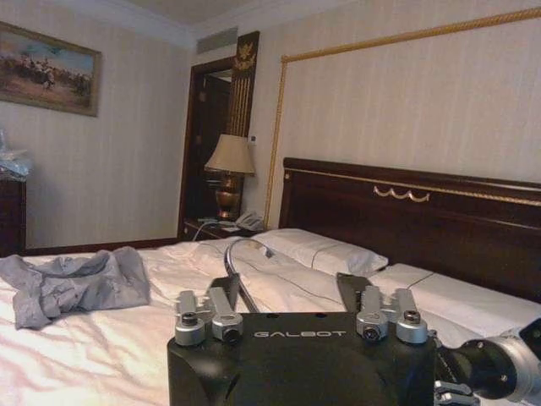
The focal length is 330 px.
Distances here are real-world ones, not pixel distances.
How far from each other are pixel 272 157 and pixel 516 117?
169.9 cm

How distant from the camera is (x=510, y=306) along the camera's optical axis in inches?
54.30

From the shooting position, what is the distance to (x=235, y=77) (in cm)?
315.7

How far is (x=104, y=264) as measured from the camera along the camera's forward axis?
1.272 m

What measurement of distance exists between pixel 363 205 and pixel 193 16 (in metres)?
2.695

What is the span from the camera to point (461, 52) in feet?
5.805

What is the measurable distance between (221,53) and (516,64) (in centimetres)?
263.9

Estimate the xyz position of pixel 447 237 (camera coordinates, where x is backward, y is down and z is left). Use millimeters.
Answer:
(-1789, 163, -956)

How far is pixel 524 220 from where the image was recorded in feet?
5.035

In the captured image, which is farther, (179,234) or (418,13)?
(179,234)

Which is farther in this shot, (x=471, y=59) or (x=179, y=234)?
(x=179, y=234)

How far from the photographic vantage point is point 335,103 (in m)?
2.366

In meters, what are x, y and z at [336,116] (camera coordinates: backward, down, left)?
(-2.354, -0.644, -0.467)

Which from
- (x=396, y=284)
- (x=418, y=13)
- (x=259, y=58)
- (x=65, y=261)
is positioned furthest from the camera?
(x=259, y=58)

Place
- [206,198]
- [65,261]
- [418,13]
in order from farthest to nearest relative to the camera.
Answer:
[206,198], [418,13], [65,261]

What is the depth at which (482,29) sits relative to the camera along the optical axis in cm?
170.2

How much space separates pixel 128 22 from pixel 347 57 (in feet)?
7.689

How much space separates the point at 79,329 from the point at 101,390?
0.998ft

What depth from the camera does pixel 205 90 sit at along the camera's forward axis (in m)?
3.832

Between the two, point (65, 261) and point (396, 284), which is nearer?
point (65, 261)

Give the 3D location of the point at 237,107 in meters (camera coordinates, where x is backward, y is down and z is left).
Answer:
(-3.145, -0.939, 0.319)

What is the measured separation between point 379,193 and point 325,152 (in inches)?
21.29

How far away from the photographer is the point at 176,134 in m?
3.864
